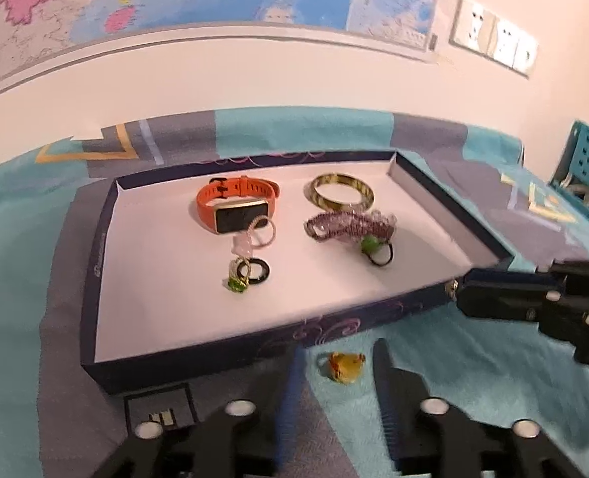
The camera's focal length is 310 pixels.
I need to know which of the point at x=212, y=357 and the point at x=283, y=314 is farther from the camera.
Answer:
The point at x=283, y=314
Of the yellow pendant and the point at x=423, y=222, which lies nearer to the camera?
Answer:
The yellow pendant
